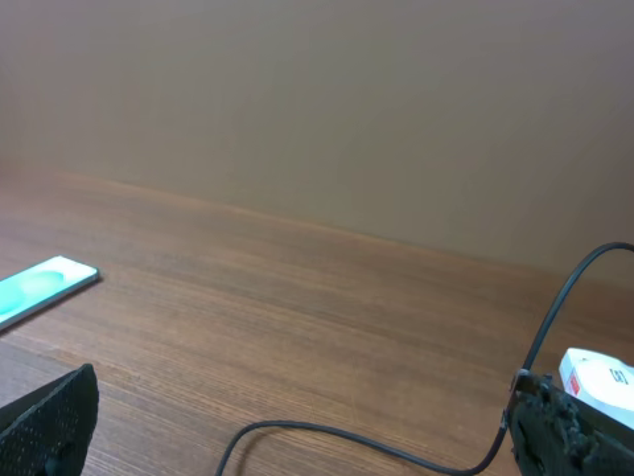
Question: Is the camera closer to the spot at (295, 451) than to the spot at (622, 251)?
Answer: yes

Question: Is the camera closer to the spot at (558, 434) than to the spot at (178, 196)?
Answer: yes

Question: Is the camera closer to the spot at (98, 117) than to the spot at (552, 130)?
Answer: no

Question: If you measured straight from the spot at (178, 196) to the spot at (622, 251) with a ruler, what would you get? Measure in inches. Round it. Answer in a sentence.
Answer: It's about 25 in.

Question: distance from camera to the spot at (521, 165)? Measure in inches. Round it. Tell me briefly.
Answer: 21 in.

